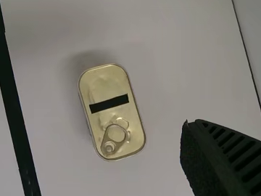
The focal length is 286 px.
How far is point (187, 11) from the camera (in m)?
0.375
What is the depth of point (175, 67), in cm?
36.6
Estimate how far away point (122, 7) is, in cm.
36.4
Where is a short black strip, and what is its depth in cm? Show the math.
Location: (110, 102)
Edge pixels: (90, 109), (128, 98)
Apparent size = √((128 − 90)² + (109 − 98)²) = 40 px
Real size ≈ 4.3 cm
Distance = focal length × real size ÷ apparent size = 286 × 4.3 ÷ 40 = 30.7 cm
